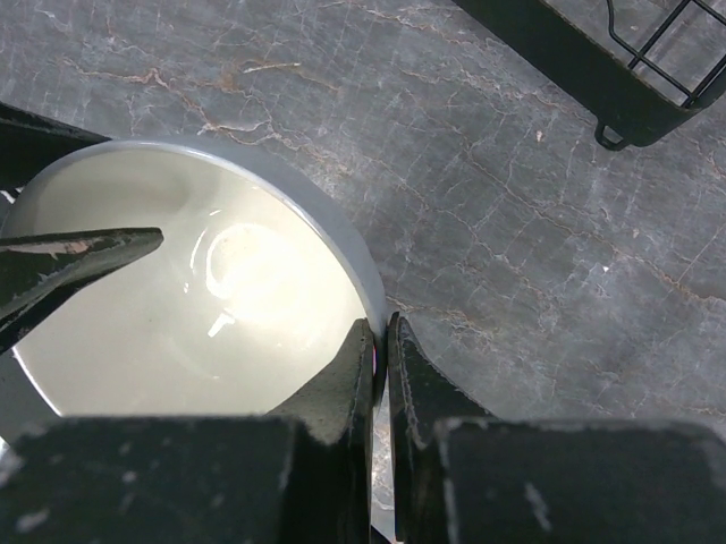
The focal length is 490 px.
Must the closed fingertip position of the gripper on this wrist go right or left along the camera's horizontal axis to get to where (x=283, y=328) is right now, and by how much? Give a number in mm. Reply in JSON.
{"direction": "left", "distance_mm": 36}

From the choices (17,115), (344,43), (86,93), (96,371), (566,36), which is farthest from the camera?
(86,93)

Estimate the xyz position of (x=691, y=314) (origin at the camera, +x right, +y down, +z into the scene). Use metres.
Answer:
(0.173, 0.022, 0.247)

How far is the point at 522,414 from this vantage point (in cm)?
26.2

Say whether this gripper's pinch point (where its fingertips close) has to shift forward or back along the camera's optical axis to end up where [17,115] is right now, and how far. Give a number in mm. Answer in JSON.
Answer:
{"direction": "back", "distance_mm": 20}

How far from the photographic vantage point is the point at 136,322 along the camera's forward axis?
0.180 meters

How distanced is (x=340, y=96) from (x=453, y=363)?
16.2 centimetres

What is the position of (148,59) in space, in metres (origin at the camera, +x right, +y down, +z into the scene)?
(-0.128, -0.127, 0.298)

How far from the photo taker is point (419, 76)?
0.270 meters

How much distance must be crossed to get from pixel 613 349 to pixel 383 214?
0.143 metres

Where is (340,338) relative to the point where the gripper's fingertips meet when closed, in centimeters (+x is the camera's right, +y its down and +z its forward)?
(-1.4, 0.6, 2.3)

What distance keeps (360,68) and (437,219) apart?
9.6 centimetres

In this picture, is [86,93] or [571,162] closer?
[571,162]

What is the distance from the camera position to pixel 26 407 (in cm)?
30.8

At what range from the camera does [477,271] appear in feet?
0.872

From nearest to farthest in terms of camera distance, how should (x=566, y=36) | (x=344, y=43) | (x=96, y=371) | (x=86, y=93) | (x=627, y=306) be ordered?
(x=96, y=371)
(x=566, y=36)
(x=627, y=306)
(x=344, y=43)
(x=86, y=93)

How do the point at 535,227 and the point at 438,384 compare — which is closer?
the point at 438,384

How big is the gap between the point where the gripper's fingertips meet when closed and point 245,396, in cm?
6.6

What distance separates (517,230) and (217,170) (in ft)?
0.548

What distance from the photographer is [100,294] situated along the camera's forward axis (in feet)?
0.561

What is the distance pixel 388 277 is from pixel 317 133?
9.1 cm

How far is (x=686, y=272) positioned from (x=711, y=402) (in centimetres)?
7.0

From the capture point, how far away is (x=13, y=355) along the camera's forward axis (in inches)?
12.17

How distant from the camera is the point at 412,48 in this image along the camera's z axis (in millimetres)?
271

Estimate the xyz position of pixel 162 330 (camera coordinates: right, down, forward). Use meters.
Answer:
(-0.074, 0.022, 0.185)

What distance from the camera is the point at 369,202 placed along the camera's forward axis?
0.904ft

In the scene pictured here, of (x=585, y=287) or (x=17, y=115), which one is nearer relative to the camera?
(x=17, y=115)
